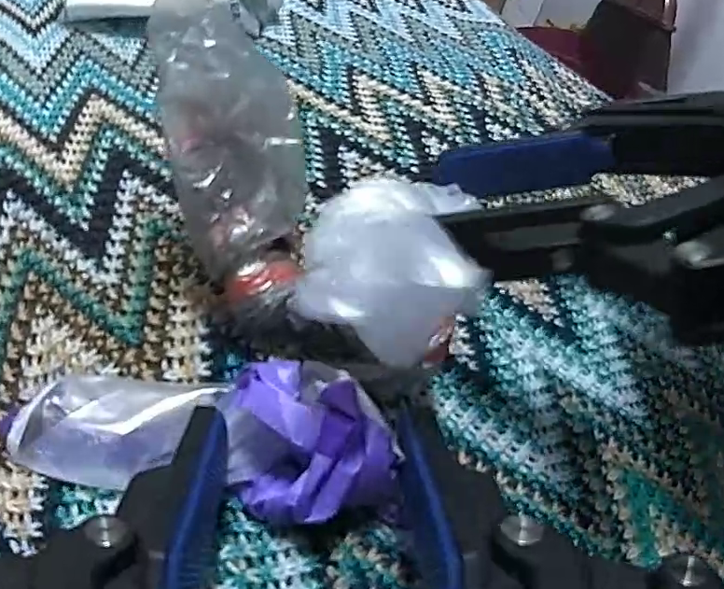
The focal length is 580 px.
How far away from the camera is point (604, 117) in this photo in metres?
0.18

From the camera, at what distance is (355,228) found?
0.13 meters

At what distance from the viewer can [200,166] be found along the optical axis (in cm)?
13.6

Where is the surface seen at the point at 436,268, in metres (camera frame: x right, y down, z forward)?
(0.016, -0.006, 0.125)

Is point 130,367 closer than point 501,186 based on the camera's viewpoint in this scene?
Yes

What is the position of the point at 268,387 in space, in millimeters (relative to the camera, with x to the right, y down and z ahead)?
(-19, 20, 117)

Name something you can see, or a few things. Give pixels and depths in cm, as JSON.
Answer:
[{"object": "crumpled purple plastic bag", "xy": [321, 448], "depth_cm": 11.4}, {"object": "dark red dustpan", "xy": [638, 19], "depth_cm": 69.7}, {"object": "zigzag-patterned tablecloth", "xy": [22, 177], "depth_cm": 16.8}, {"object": "red cap", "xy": [261, 279], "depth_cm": 13.9}]

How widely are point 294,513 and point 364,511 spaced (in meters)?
0.02

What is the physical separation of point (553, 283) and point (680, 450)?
77mm

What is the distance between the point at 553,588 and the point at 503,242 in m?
0.09

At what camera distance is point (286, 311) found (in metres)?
0.13

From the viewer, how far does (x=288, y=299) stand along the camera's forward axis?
133 millimetres

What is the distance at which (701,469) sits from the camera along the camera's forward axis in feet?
0.53

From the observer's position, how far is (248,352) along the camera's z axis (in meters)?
0.15

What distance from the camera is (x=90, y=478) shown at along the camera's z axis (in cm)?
11.2

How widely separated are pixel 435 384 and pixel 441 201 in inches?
2.00

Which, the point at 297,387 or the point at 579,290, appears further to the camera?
the point at 579,290

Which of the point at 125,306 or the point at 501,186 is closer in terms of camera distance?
the point at 125,306
